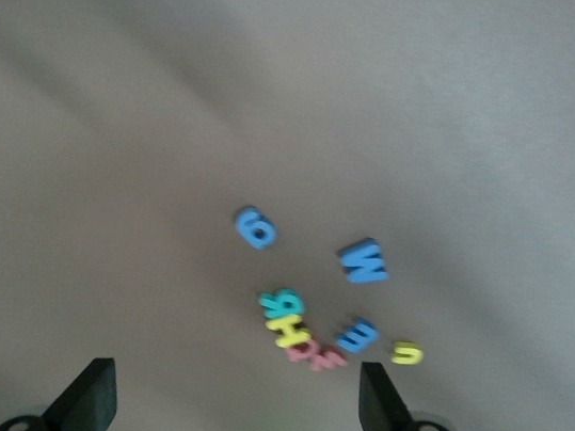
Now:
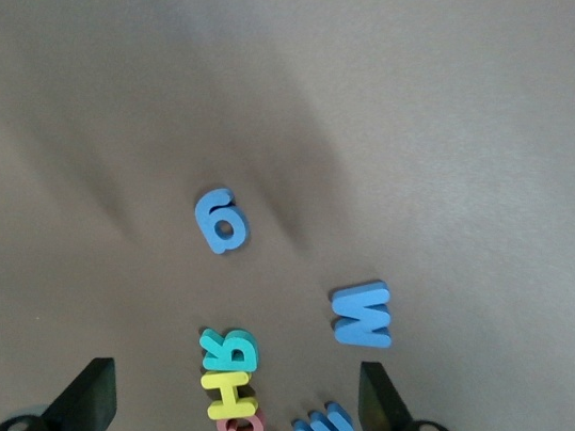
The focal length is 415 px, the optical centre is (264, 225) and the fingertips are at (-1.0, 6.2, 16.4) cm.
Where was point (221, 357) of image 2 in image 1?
[277, 308]
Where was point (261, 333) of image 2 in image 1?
[300, 287]
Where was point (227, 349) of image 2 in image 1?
[279, 302]
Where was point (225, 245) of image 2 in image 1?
[262, 242]
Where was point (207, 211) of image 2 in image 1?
[244, 225]
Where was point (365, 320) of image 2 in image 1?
[366, 266]
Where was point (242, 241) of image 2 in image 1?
[274, 238]
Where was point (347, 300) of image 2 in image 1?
[350, 256]
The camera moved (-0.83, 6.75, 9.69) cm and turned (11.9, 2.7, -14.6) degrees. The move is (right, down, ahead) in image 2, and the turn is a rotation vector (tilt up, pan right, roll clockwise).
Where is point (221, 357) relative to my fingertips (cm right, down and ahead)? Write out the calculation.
In image 1: (277, 308)
Lens distortion: small
Corrected for the turn = (277, 308) rotated by (-11.9, -2.7, 14.6) degrees = (224, 400)
Shift in y = 400 - 357 = 43 px
Pixels from centre = 400 - 225 = 175 px
Depth = (focal length · move down - pixels from centre · move ahead) / shift = (415 · 6.75 - 175 · 9.69) / 43 = (2801.25 - 1695.75) / 43 = 1105.5 / 43 = 25.7 cm
Right of the camera = (x - centre x) · depth / focal length = (221 - 264) · 25.7 / 415 = -2.7 cm
Down from the camera = (y - centre y) · depth / focal length = (357 - 225) · 25.7 / 415 = 8.2 cm
From the fingertips = (right, down, depth) - fingertips = (-2.7, 8.2, 25.7) - (-1.0, 6.2, 16.4) = (-1.7, 2.0, 9.3) cm
Between the fingers? no
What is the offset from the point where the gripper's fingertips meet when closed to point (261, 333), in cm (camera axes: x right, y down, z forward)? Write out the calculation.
In image 1: (300, 287)
Lens distortion: small
Corrected for the turn = (300, 287) rotated by (-11.9, -2.7, 14.6) degrees = (253, 383)
Shift in y = 383 - 333 = 50 px
Pixels from centre = 383 - 225 = 158 px
Depth = (focal length · move down - pixels from centre · move ahead) / shift = (415 · 6.75 - 158 · 9.69) / 50 = (2801.25 - 1531.02) / 50 = 1270.23 / 50 = 25.4 cm
Right of the camera = (x - centre x) · depth / focal length = (261 - 264) · 25.4 / 415 = -0.2 cm
Down from the camera = (y - centre y) · depth / focal length = (333 - 225) · 25.4 / 415 = 6.6 cm
From the fingertips = (right, down, depth) - fingertips = (-0.2, 6.6, 25.4) - (-1.0, 6.2, 16.4) = (0.8, 0.4, 9.0) cm
Between the fingers? no
